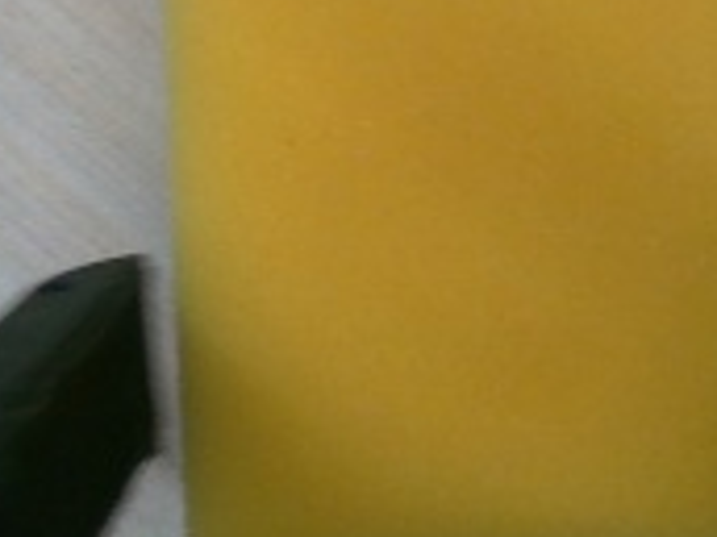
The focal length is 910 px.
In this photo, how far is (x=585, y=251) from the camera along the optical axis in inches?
3.41

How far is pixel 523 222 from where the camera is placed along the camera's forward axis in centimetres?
8.7

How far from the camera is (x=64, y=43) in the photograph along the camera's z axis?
127 millimetres

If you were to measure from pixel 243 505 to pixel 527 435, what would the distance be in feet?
0.093

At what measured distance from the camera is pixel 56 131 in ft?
0.416

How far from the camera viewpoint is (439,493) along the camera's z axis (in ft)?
0.287

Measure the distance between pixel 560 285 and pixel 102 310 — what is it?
4.3 cm

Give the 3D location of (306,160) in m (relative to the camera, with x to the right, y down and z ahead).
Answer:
(-0.005, -0.011, 0.090)

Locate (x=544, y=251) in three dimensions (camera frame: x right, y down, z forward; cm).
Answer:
(1.8, -0.2, 8.7)

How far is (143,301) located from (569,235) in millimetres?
43

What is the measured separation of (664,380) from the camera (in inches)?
3.37

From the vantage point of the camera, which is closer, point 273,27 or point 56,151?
point 273,27

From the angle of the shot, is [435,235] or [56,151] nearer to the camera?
[435,235]

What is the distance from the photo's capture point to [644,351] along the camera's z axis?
0.086 m

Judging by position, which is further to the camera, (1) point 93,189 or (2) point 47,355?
(1) point 93,189

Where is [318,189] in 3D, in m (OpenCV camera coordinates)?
(-0.004, -0.008, 0.090)

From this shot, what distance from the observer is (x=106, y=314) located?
8.5 centimetres

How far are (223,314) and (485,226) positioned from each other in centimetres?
2.7

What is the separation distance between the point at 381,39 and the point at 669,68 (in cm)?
2.8

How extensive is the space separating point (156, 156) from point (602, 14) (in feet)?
0.214

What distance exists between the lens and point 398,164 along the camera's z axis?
8.9 cm
